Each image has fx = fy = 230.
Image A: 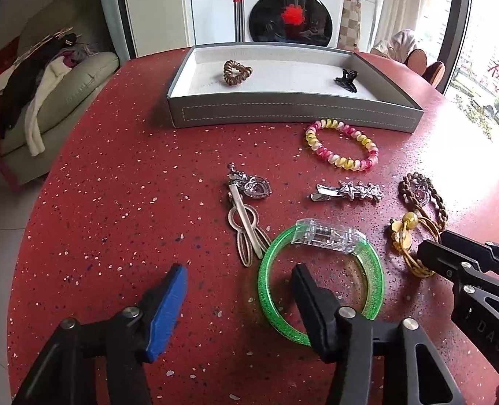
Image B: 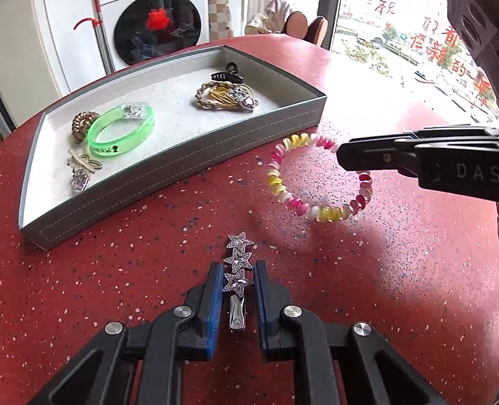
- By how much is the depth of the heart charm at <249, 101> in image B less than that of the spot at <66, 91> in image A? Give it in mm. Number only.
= 355
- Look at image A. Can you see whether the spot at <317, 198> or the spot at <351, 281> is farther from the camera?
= spot at <317, 198>
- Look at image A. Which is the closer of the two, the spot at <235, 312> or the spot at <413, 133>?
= spot at <235, 312>
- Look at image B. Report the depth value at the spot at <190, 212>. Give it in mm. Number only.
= 155
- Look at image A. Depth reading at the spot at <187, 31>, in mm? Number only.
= 785
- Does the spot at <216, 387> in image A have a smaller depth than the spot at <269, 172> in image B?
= Yes.
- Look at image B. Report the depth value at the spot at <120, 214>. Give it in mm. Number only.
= 150
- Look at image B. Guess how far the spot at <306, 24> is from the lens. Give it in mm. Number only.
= 736
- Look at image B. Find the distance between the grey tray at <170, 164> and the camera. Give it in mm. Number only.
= 150
